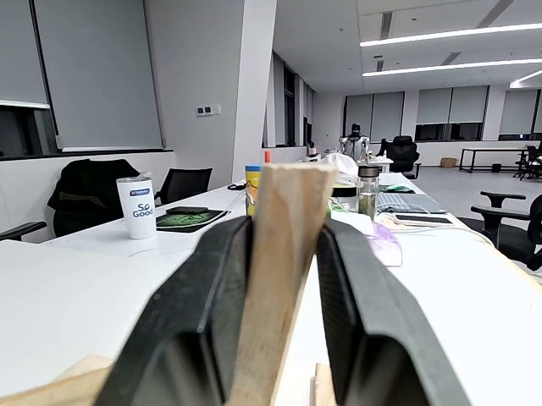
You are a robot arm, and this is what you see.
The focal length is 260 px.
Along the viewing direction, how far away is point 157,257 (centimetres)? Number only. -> 51.8
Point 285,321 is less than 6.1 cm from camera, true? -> No.
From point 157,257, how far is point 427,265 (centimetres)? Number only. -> 50.9
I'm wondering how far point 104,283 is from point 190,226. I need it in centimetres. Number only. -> 29.2
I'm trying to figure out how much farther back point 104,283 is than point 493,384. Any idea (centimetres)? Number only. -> 19.3
